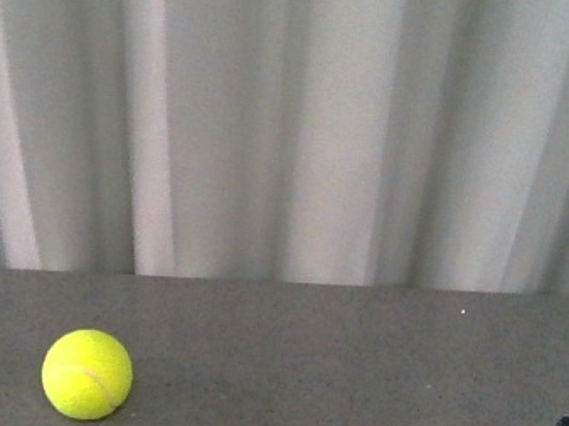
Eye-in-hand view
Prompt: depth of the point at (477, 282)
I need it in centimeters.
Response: 73.3 centimeters from the camera.

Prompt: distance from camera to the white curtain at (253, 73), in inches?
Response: Roughly 25.1 inches from the viewpoint.

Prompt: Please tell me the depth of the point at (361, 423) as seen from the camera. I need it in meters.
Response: That's 0.513 meters.

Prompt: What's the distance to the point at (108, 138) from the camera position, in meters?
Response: 0.652 meters.

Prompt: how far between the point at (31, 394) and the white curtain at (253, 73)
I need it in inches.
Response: Roughly 13.7 inches.

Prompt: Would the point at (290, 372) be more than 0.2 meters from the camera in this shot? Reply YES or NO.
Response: YES

